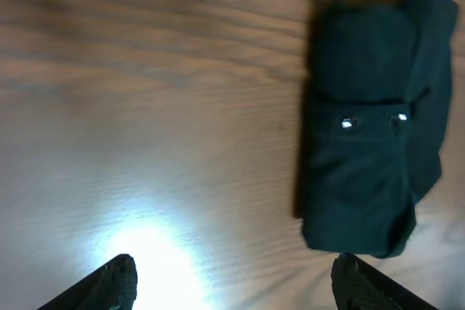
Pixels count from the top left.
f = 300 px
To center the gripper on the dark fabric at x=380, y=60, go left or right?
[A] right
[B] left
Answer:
[A]
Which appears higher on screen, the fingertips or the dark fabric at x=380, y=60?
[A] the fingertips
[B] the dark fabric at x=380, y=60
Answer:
[B]
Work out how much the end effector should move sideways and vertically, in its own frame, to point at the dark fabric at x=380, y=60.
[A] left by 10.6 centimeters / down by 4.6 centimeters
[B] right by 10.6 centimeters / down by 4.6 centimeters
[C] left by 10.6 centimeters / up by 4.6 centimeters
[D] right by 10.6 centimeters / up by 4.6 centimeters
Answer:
[D]
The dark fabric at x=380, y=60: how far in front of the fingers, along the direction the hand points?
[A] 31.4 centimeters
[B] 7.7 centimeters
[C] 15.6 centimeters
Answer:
[C]
